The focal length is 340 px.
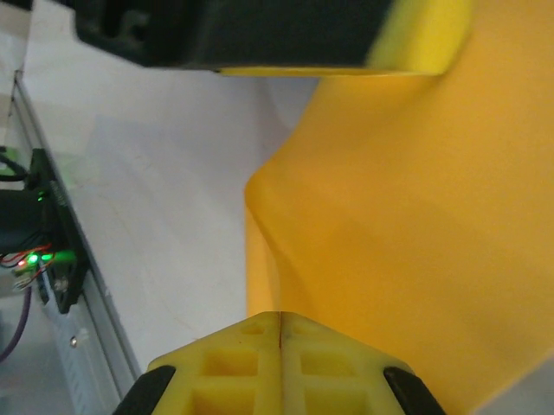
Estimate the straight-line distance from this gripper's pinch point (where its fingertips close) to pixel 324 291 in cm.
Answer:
2.8

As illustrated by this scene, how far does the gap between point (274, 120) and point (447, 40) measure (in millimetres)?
70

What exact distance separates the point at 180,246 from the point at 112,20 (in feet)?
0.44

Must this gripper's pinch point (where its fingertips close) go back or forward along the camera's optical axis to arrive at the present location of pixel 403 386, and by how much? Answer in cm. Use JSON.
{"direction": "back", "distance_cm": 3.6}

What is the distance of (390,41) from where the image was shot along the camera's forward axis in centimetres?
6.5

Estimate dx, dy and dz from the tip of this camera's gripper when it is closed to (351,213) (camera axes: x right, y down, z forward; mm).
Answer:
(23, -32, 18)

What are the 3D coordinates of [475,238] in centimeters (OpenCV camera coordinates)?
(5.2, 0.8, 8.8)

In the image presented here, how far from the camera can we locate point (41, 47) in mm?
411

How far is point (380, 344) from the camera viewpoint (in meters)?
0.10

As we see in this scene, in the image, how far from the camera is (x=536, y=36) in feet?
0.26

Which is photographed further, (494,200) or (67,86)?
(67,86)

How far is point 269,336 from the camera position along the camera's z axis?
0.247 ft

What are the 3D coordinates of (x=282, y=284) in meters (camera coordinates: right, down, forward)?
(0.003, 0.029, 0.128)

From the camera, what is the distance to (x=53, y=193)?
0.34 m

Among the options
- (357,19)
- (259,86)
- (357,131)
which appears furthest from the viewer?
(259,86)

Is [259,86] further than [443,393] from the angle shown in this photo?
Yes

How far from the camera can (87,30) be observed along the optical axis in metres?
0.06

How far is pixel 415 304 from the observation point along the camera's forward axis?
0.321ft

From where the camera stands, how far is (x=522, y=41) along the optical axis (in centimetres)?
8.1

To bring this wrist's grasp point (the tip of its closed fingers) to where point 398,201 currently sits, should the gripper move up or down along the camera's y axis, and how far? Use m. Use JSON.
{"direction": "up", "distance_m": 0.035}

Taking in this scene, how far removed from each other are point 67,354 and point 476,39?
0.37 metres

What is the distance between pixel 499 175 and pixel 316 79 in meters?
0.07

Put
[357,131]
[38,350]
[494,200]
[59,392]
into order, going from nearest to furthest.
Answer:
[494,200]
[357,131]
[59,392]
[38,350]

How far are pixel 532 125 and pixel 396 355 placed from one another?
72 millimetres

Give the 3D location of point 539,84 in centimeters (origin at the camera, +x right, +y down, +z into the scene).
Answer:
(6.2, -2.9, 7.9)

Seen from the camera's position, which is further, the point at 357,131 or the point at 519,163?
the point at 357,131

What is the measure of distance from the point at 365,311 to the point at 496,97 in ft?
0.23
